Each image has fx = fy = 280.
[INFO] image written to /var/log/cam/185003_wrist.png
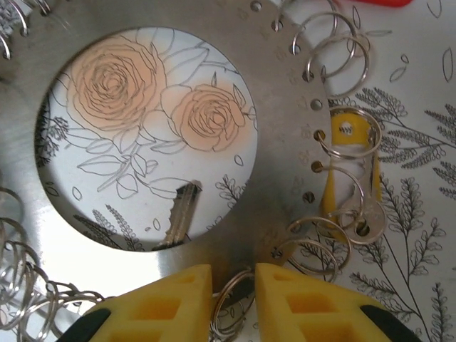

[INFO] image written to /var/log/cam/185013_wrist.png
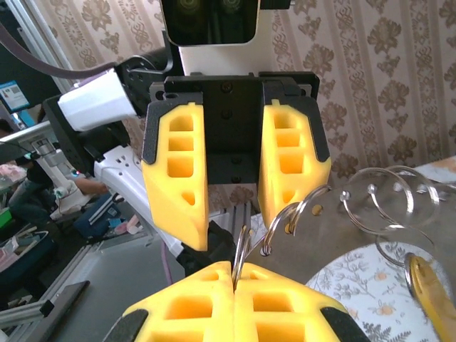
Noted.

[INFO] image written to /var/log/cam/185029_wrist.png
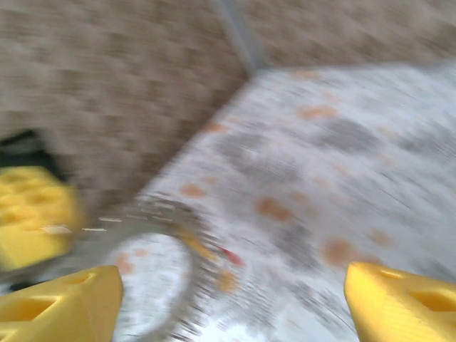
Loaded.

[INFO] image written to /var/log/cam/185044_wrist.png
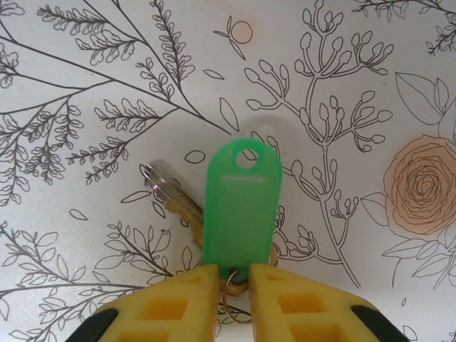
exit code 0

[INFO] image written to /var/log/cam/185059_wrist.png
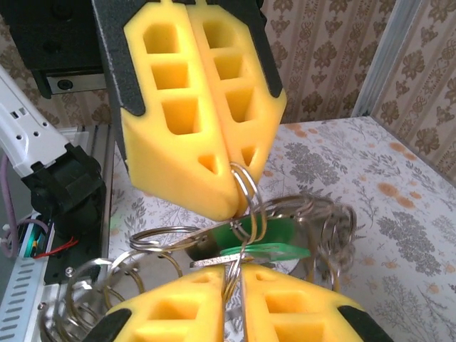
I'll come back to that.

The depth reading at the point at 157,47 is 0.083 m.
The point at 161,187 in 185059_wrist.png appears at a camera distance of 0.085 m.
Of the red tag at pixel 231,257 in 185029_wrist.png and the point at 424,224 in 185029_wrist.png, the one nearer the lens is the point at 424,224 in 185029_wrist.png.
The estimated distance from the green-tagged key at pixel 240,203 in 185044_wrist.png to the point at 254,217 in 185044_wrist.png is 0.006 m.
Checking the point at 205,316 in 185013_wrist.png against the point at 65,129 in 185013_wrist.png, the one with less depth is the point at 205,316 in 185013_wrist.png.
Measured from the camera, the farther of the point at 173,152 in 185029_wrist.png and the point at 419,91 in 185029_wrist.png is the point at 173,152 in 185029_wrist.png.
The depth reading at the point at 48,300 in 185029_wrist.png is 0.070 m.
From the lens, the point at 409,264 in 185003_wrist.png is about 0.104 m away.
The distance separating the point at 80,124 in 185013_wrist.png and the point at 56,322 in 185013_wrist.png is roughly 0.483 m.
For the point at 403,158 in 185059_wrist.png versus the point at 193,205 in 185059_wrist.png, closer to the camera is the point at 193,205 in 185059_wrist.png.
